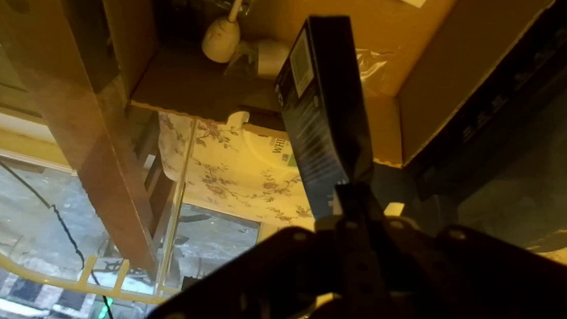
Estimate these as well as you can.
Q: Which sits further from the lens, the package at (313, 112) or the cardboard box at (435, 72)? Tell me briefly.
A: Farther: the cardboard box
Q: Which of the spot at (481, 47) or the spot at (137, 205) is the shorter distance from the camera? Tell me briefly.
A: The spot at (481, 47) is nearer.
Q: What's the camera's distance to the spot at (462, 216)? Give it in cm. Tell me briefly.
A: Its depth is about 36.2 cm.
